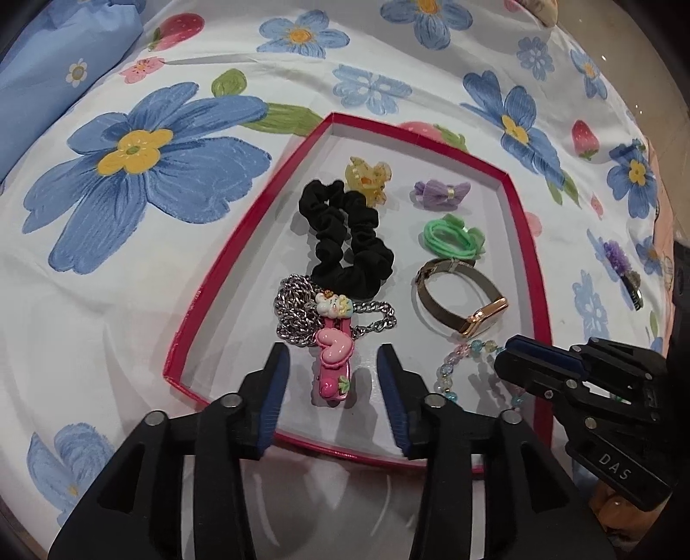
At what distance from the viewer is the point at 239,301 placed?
145 mm

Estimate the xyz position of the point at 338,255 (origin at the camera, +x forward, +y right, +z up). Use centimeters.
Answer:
(15.5, 0.3, 1.7)

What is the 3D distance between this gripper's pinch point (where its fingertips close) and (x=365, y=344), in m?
0.025

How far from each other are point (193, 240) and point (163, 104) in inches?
8.99

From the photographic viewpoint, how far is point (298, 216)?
186mm

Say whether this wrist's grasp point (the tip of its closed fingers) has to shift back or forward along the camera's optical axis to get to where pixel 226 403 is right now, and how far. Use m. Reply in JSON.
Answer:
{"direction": "back", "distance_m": 0.055}

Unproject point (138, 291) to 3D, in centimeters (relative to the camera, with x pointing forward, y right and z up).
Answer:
(12.7, -11.5, -0.5)

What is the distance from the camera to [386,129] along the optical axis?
0.247 m

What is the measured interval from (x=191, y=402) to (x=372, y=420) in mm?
94

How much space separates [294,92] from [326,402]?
0.336m

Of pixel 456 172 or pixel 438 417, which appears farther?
pixel 456 172

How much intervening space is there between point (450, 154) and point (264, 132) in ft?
0.647

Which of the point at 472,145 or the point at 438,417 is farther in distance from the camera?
the point at 472,145

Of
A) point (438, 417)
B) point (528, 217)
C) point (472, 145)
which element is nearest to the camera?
point (438, 417)

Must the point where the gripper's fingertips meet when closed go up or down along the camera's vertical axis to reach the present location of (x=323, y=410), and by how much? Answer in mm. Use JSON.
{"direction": "down", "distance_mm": 30}

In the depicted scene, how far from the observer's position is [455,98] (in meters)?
0.341

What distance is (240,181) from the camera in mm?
187

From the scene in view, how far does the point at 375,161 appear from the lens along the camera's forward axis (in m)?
0.242

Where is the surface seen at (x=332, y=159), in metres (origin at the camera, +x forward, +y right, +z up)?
(0.231, 0.000, 0.116)

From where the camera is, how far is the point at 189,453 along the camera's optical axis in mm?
64

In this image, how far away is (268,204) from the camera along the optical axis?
6.87 inches

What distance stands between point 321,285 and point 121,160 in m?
0.229

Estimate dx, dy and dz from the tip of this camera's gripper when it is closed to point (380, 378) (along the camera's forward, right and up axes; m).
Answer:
(-0.021, 0.021, -0.006)

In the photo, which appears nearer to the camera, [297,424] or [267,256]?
[297,424]

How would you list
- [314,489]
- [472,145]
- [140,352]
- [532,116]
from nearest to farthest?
[314,489], [140,352], [472,145], [532,116]

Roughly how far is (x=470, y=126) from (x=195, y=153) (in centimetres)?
37.2

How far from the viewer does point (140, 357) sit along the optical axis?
11.2 cm
